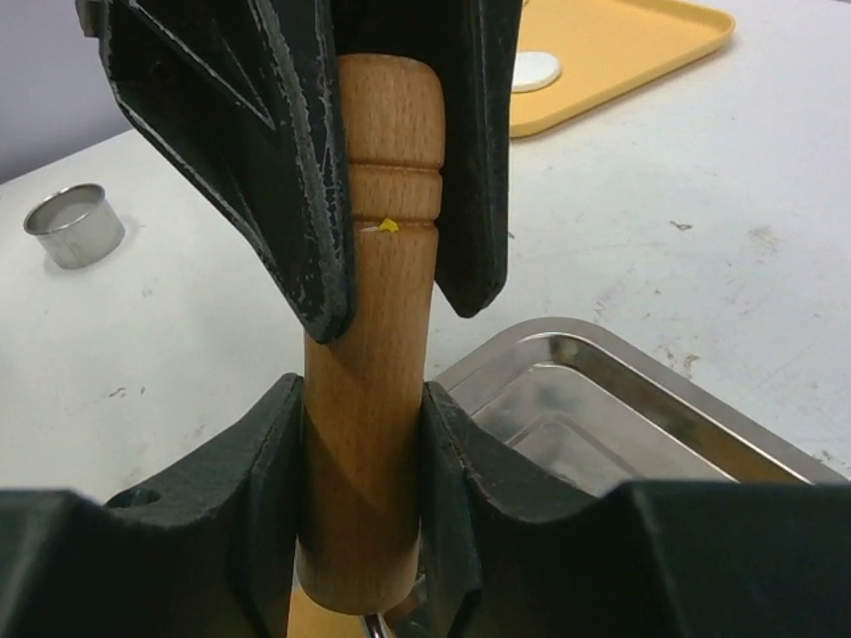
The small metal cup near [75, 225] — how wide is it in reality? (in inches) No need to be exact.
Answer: The true width of the small metal cup near [75, 225] is 2 in.
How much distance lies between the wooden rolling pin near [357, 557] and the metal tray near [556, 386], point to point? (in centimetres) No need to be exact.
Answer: A string stretched from the wooden rolling pin near [357, 557] to the metal tray near [556, 386] would measure 16 cm.
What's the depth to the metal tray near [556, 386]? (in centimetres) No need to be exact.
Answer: The metal tray near [556, 386] appears at a camera distance of 26 cm.
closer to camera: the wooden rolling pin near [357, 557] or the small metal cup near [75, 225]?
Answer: Looking at the wooden rolling pin near [357, 557] and the small metal cup near [75, 225], the camera sits closer to the wooden rolling pin.
